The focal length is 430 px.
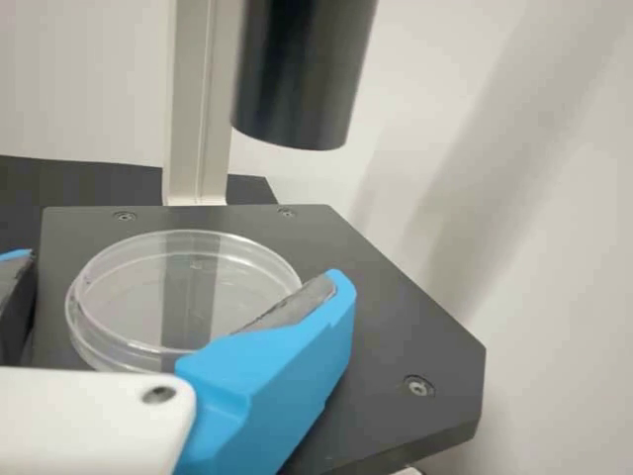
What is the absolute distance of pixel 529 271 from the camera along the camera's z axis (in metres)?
0.258

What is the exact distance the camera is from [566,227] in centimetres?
23.8

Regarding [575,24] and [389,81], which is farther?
[389,81]

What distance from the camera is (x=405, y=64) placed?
0.342 m

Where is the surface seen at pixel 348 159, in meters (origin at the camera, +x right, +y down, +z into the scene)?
(0.031, -0.076, 0.425)

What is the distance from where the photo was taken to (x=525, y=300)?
0.860ft

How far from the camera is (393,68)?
0.355 metres

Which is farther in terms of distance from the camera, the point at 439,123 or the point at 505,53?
the point at 439,123

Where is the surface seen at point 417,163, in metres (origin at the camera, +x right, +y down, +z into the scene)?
(0.078, -0.056, 0.334)

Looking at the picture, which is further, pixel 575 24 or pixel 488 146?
pixel 488 146

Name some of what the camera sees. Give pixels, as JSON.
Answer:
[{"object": "black stage", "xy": [396, 326]}]

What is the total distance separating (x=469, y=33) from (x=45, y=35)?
0.662 m

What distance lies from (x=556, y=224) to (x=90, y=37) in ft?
2.369

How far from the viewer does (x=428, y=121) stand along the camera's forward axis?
12.67 inches

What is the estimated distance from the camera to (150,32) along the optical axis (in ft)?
2.298

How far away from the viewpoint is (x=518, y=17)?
0.825 ft

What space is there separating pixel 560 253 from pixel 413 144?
0.139 metres

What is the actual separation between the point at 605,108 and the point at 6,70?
79.6 centimetres
